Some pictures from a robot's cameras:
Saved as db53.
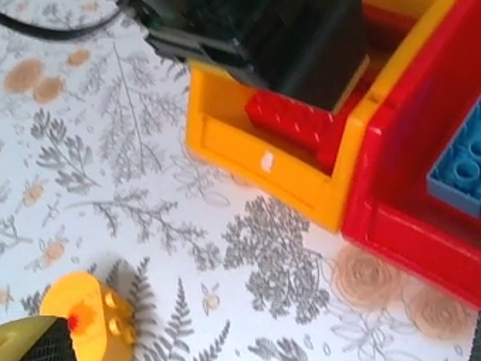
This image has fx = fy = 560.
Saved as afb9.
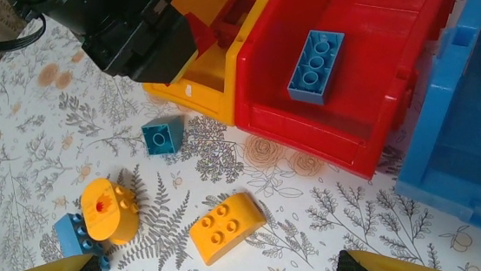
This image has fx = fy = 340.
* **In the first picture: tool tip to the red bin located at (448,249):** 18.5 centimetres
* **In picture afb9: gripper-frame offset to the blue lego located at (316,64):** right 9.2 centimetres; up 0.3 centimetres; forward 23.5 centimetres
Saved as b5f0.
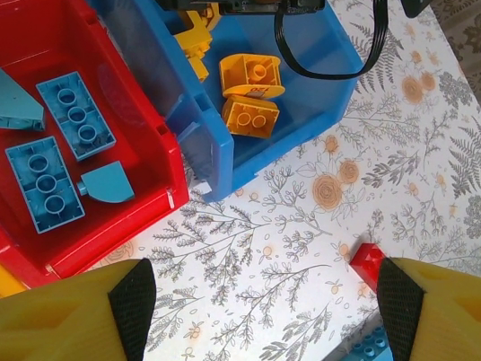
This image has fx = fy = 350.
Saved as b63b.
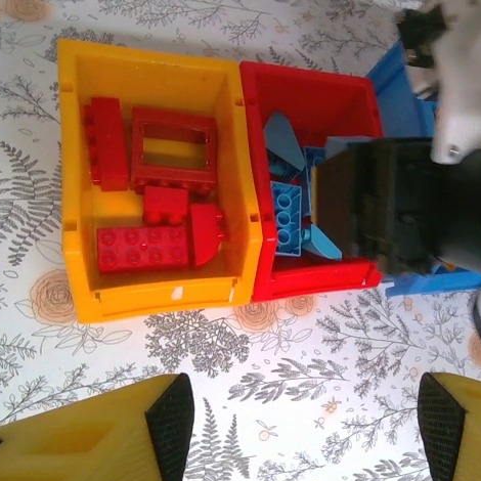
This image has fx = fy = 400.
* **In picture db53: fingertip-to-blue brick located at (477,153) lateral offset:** right 11.8 centimetres
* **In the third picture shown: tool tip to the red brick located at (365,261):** 30.9 centimetres
